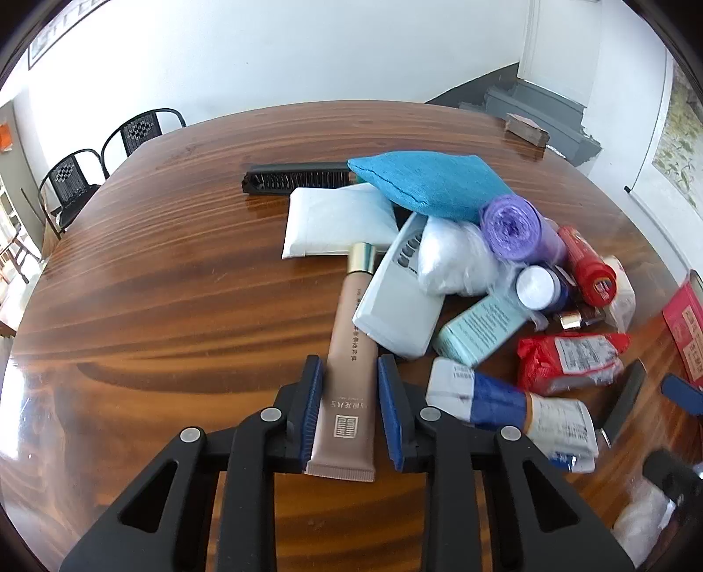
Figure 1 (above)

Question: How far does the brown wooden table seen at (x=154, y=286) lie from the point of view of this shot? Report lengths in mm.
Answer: 156 millimeters

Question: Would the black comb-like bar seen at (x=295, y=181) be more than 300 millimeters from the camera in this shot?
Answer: nope

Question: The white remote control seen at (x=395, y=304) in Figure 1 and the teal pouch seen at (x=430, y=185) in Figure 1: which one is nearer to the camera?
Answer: the white remote control

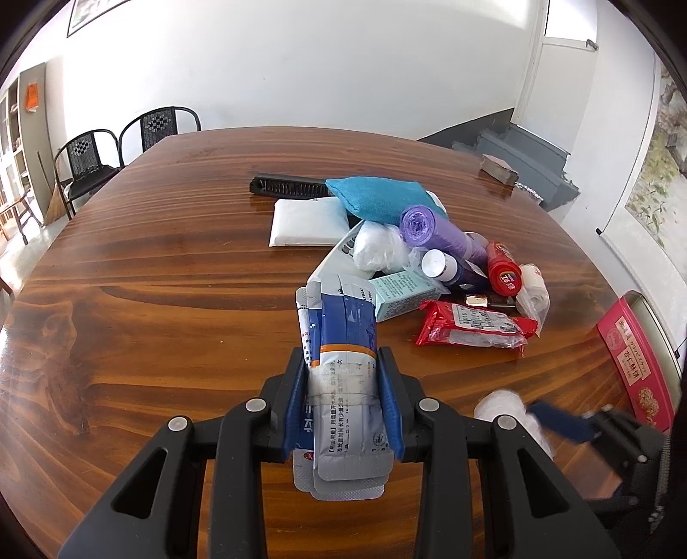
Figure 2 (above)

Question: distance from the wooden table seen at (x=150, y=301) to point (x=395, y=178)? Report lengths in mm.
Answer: 388 millimeters

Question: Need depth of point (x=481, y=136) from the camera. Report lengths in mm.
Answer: 1590 millimeters

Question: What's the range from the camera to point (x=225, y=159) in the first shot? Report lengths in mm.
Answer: 271 millimeters

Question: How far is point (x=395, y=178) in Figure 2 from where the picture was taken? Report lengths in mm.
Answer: 406 millimeters

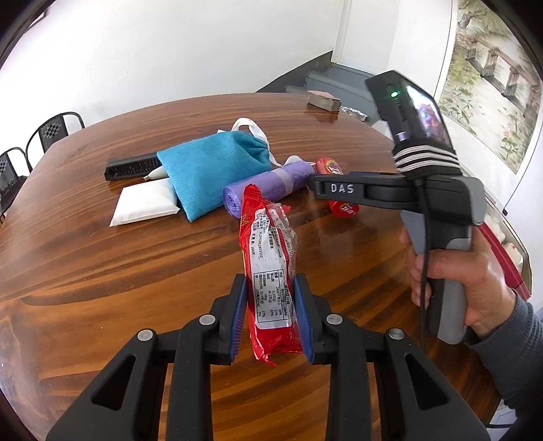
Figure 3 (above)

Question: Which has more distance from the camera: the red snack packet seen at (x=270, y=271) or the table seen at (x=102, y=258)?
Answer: the table

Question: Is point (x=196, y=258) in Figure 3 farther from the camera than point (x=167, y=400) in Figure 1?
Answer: yep

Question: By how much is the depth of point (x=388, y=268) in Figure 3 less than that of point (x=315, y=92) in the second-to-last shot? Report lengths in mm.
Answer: 1209 millimeters

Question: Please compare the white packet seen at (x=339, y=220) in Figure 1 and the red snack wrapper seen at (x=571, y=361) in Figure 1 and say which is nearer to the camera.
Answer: the red snack wrapper

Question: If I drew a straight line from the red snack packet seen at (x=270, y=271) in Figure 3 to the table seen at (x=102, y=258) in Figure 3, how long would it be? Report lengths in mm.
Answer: 172 millimeters

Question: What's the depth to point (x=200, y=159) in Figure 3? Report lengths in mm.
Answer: 204 millimeters

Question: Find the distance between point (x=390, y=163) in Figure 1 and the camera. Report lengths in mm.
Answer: 155 millimeters

